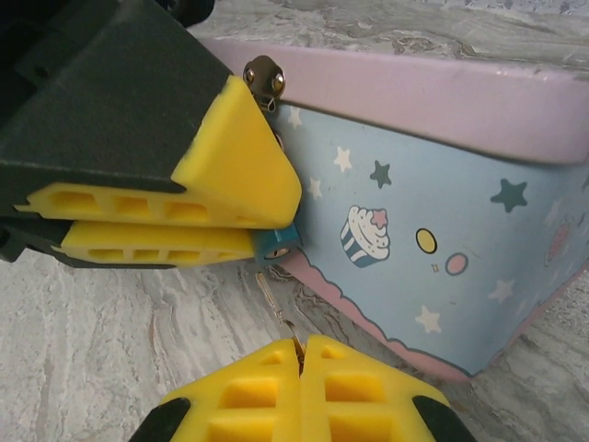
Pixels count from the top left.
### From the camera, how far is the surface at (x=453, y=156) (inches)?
~3.2 inches

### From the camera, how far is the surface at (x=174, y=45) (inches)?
~3.1 inches

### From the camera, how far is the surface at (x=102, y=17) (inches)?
~2.9 inches

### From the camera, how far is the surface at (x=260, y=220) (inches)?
~4.0 inches

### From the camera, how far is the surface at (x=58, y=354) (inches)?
~7.7 inches

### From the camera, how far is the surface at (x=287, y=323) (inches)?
~7.2 inches

